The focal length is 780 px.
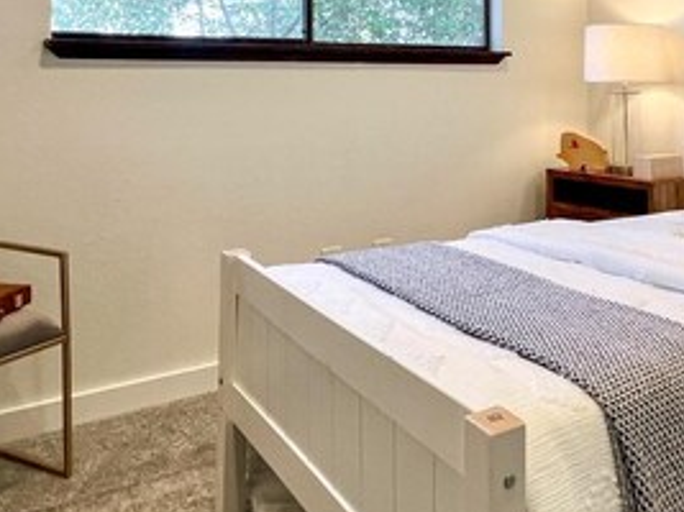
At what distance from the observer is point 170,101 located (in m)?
2.77

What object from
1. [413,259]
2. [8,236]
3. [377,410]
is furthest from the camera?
[8,236]

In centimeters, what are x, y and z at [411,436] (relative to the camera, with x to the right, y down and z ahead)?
(11, 26, 116)

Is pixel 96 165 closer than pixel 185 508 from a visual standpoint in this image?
No

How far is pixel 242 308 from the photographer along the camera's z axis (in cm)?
194

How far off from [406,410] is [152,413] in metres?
1.82

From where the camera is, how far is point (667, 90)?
3.24 m

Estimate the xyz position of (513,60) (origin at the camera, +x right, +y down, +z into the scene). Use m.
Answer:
(0.78, -0.88, 3.41)

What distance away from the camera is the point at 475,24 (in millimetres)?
3414

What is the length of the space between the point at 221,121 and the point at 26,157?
0.63 meters

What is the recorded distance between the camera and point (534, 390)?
3.64ft

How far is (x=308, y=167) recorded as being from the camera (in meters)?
3.02

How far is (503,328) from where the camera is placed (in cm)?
136

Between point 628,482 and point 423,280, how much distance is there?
0.77 meters

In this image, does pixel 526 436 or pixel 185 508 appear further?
pixel 185 508

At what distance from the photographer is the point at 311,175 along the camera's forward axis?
3.03 metres

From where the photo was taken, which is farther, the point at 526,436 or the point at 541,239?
the point at 541,239

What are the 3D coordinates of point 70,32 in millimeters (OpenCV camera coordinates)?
(-856, -727, 2648)

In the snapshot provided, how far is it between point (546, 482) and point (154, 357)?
81.4 inches

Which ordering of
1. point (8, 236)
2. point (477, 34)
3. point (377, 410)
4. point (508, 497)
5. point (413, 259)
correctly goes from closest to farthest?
1. point (508, 497)
2. point (377, 410)
3. point (413, 259)
4. point (8, 236)
5. point (477, 34)

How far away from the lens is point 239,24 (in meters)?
2.90

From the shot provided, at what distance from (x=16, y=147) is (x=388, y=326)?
5.23ft

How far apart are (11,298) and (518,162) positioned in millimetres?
2148
